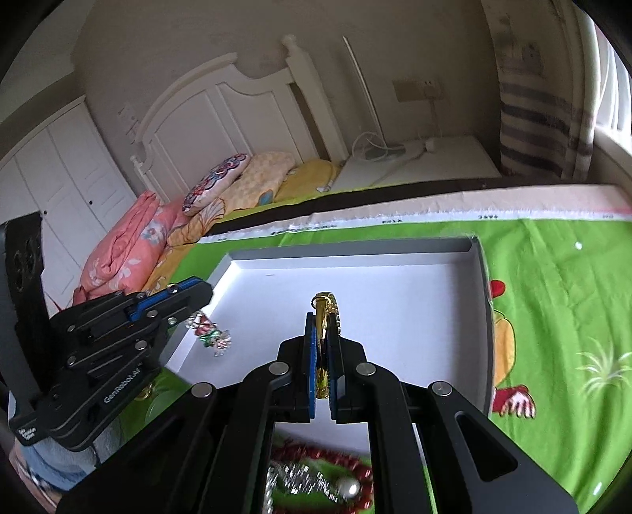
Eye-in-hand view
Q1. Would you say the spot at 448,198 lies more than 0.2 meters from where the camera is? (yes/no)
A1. yes

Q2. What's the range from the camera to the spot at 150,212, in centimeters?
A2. It's roughly 99.4 centimeters from the lens.

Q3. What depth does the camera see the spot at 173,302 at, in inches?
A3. 5.2 inches.

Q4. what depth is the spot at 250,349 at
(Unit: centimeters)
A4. Around 21.8 centimeters.

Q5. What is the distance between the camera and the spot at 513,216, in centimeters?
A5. Depth: 20.6 centimeters.

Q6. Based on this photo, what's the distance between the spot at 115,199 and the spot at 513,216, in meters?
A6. Roughly 2.511 meters.

